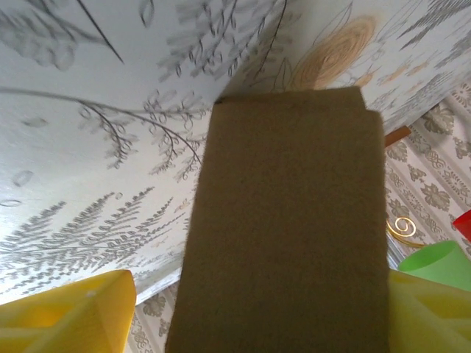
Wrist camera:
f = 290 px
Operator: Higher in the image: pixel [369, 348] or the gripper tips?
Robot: the gripper tips
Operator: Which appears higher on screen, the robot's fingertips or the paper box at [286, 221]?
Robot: the paper box at [286, 221]
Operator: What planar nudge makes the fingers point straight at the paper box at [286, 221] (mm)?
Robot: 11 millimetres to the right and 30 millimetres up
